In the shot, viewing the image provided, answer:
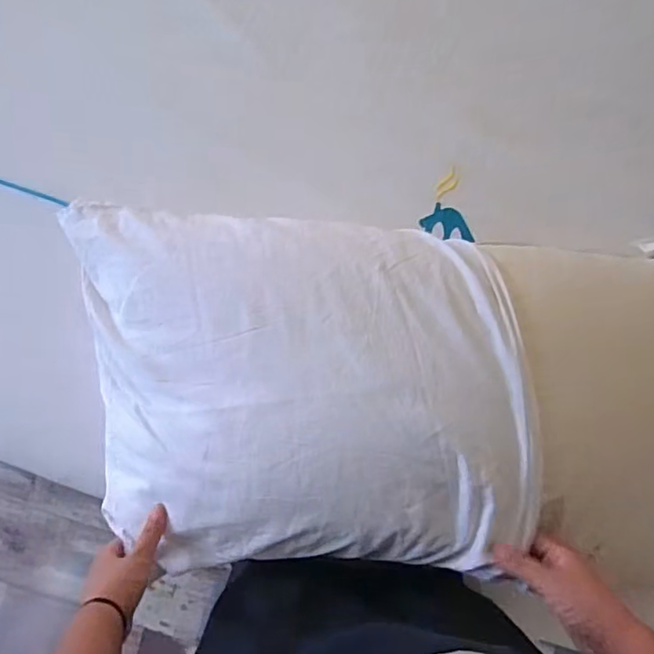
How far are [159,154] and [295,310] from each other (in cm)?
41.7

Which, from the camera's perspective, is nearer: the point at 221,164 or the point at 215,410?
the point at 215,410

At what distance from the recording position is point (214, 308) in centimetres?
58.1

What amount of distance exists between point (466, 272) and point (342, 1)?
435 mm

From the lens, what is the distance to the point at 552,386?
21.79 inches

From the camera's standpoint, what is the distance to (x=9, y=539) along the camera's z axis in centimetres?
115.5

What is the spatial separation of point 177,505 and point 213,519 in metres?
0.04

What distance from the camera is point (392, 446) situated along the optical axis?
53.7cm

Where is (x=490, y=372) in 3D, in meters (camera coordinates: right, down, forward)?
(0.157, 0.044, 0.542)

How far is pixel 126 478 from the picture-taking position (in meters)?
0.62

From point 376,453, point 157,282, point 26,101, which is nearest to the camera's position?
point 376,453

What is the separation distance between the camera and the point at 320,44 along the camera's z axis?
2.565 ft

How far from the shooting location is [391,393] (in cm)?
53.9

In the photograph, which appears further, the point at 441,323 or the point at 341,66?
the point at 341,66

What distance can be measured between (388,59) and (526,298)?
40.6cm

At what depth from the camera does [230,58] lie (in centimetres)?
79.5

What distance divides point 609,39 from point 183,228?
697 millimetres

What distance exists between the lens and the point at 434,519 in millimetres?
548

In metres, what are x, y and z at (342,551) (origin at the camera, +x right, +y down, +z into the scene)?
(0.015, 0.227, 0.566)

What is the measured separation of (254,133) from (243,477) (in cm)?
52.0

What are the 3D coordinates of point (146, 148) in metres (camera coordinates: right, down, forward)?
(-0.267, -0.263, 0.823)

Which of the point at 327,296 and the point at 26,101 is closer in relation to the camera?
the point at 327,296

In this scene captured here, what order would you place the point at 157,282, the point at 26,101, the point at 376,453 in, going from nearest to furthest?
the point at 376,453
the point at 157,282
the point at 26,101
